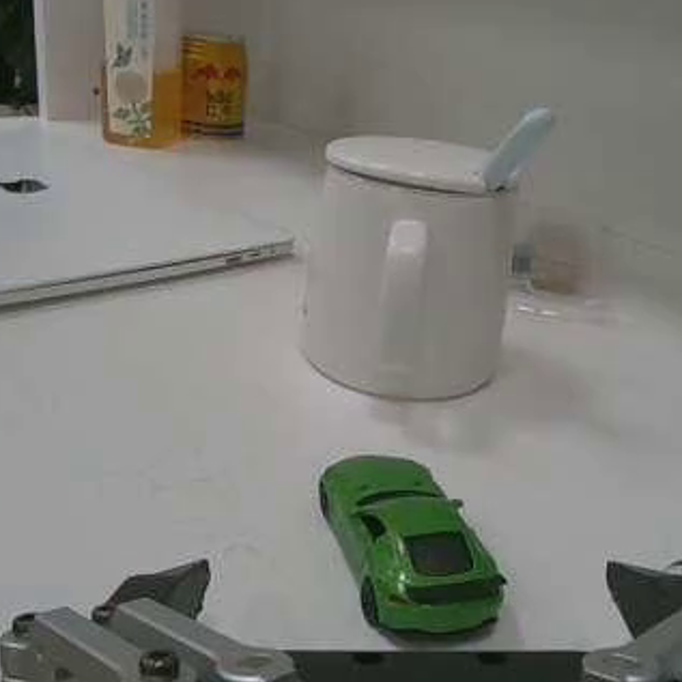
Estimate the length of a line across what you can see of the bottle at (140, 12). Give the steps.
True size ≈ 6.0 cm
Endpoints: (104, 12), (179, 12)
Apparent size = 179 - 104 = 75 px
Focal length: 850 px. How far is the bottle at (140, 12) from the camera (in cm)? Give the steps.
Depth = focal length * true size / apparent size = 850 * 6.0 / 75 = 68.0 cm
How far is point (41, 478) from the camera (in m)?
0.279
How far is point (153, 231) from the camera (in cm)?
48.3
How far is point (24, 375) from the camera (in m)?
0.340
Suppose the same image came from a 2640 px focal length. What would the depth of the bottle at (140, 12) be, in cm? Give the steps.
Depth = focal length * true size / apparent size = 2640 * 6.0 / 75 = 211.2 cm
